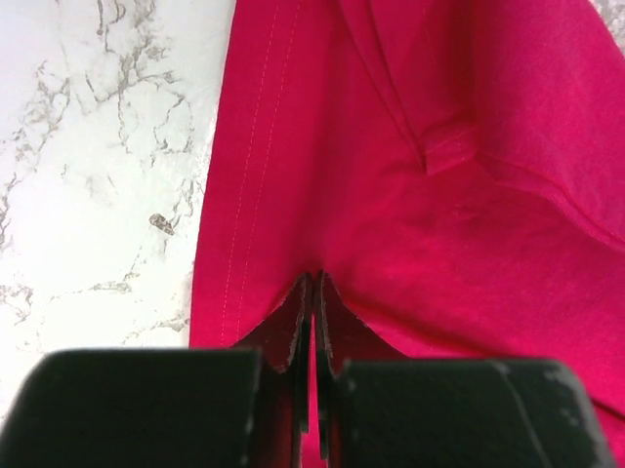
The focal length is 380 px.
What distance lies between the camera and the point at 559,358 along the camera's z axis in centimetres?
16.0

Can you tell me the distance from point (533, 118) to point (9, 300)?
211mm

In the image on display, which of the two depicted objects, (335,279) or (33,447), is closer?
(33,447)

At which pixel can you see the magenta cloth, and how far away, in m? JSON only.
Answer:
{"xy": [439, 195], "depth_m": 0.139}

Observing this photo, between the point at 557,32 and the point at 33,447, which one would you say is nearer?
the point at 33,447

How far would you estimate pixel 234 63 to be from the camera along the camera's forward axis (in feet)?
0.412

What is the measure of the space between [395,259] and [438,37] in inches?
3.08

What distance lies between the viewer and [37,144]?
13.6cm

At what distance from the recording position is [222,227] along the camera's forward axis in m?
0.147

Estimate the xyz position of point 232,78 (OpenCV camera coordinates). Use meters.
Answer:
(-0.028, -0.053, 0.127)

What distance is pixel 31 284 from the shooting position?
0.157 metres

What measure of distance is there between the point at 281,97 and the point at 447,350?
120mm

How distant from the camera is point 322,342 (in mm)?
83

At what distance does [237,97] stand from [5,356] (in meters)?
0.157

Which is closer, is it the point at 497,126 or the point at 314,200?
the point at 497,126

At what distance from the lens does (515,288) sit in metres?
0.150

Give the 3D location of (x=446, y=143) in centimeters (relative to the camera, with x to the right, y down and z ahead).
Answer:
(4.4, -3.1, 13.0)

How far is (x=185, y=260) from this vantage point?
15.3 cm
